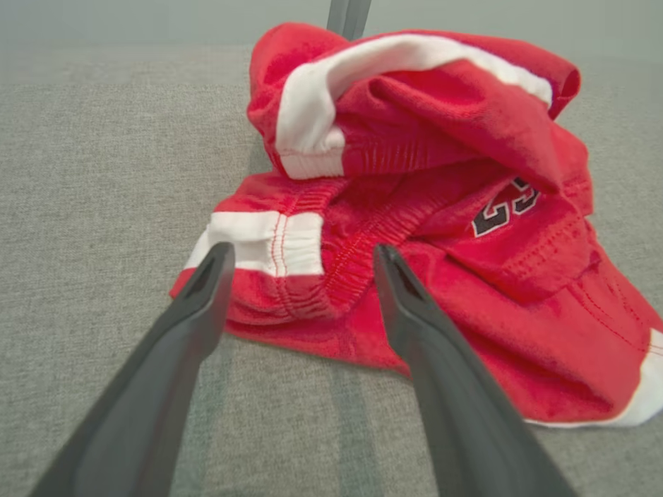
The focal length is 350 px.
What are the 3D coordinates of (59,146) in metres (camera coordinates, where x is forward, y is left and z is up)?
(0.174, 0.154, 0.058)

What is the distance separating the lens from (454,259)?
0.160 metres

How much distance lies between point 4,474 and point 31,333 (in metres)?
0.048

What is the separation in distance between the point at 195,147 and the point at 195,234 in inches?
2.52

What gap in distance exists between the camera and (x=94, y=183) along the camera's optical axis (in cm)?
16.4

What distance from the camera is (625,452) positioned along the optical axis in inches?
5.83

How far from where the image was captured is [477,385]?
69mm

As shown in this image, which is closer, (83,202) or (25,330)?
(25,330)

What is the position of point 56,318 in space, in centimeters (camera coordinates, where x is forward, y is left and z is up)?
(12.5, 11.0, -2.9)

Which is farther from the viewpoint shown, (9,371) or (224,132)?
(224,132)

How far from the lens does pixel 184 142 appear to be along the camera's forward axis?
0.192 metres

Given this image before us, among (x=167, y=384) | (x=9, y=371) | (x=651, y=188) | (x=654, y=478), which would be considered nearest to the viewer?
(x=167, y=384)

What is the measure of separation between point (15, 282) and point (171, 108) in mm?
138

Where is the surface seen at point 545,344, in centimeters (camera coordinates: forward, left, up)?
(14.4, -8.3, -3.7)

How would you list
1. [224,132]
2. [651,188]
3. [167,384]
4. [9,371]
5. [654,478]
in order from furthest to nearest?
1. [651,188]
2. [224,132]
3. [654,478]
4. [9,371]
5. [167,384]

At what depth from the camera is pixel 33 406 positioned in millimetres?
108

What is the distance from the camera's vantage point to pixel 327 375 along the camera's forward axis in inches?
5.39

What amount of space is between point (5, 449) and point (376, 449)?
0.128 metres

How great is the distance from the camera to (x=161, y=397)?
62 mm

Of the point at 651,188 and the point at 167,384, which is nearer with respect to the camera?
the point at 167,384

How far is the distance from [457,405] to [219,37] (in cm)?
63.1

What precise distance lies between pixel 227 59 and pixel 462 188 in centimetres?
22.2

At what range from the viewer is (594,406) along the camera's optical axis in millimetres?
144
